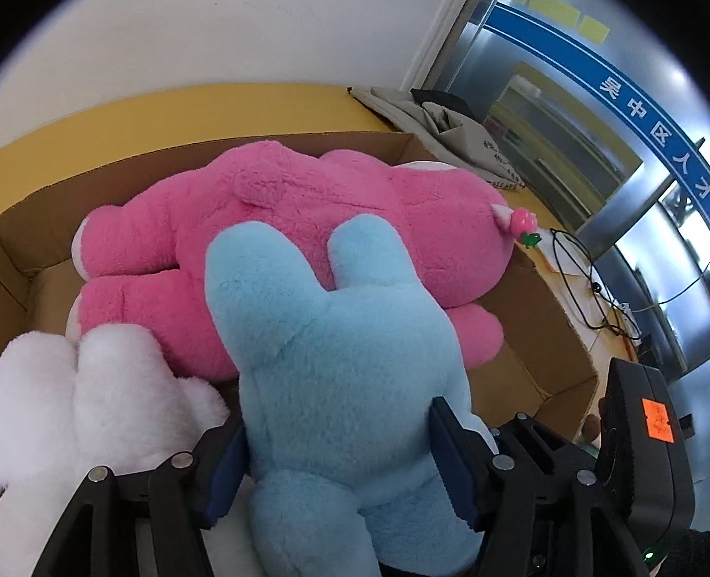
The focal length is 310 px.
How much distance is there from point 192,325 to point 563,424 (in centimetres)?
28.0

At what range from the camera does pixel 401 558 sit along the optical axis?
3.68 inches

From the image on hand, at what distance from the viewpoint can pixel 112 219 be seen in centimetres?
15.9

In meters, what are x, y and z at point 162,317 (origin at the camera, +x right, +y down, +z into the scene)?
(-0.102, 0.014, 0.140)

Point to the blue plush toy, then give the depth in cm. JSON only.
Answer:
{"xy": [340, 372], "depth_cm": 10.2}

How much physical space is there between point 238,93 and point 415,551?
0.675 m

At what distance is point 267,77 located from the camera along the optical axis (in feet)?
1.789

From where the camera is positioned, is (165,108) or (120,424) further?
(165,108)

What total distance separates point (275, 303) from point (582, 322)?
0.515 meters

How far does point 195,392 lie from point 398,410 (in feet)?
0.310

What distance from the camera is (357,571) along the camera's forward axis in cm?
7.2

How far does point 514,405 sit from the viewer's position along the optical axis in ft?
0.813

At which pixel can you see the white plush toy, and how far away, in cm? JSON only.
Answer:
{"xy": [86, 412], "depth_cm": 7.7}

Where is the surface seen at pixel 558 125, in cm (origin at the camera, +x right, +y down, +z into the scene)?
(49.7, -40.7, 55.2)

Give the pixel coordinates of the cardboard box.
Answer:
(6, 253)

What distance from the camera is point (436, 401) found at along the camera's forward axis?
0.111 m

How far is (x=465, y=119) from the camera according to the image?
23.83 inches

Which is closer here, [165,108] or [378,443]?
[378,443]

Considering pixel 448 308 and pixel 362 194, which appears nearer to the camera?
pixel 362 194

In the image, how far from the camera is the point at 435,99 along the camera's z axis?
0.642 m
